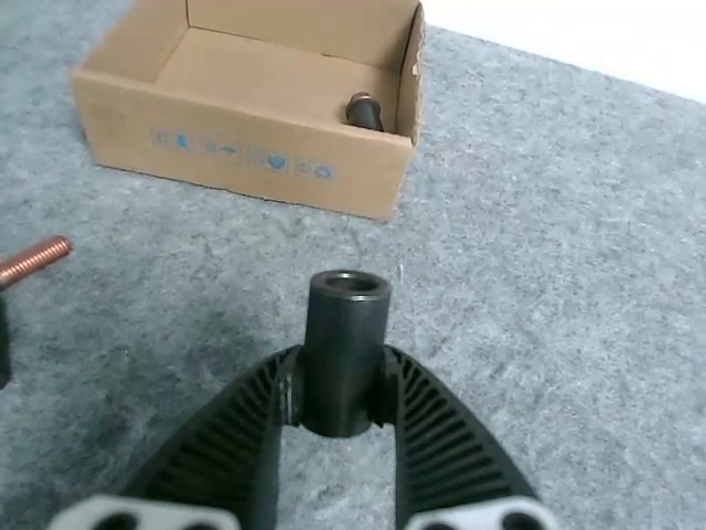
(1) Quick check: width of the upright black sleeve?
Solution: 2.0 cm
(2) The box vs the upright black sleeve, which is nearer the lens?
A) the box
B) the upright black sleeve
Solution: B) the upright black sleeve
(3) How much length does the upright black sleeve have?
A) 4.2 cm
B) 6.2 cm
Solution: A) 4.2 cm
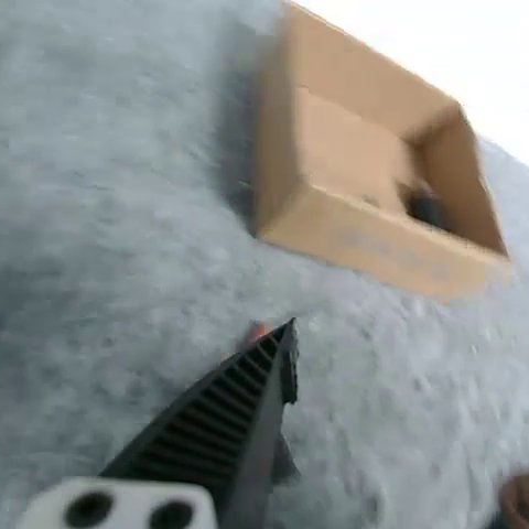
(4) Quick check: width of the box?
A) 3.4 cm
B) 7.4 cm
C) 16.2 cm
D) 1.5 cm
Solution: C) 16.2 cm
